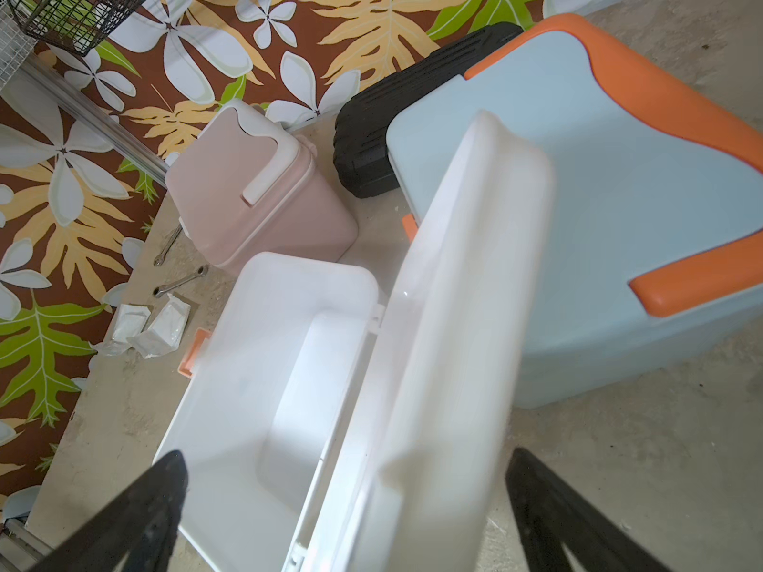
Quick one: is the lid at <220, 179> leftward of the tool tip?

Yes.

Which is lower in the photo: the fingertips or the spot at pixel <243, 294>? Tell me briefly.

In the photo, the fingertips appear lower than the spot at pixel <243, 294>.

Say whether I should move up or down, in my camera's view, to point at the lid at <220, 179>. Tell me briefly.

Up, as the camera sees it.

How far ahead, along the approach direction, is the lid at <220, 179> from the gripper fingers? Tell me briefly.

Roughly 31.2 centimeters.

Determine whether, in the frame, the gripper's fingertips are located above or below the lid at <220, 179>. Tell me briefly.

The gripper's fingertips appear below the lid at <220, 179> in the frame.

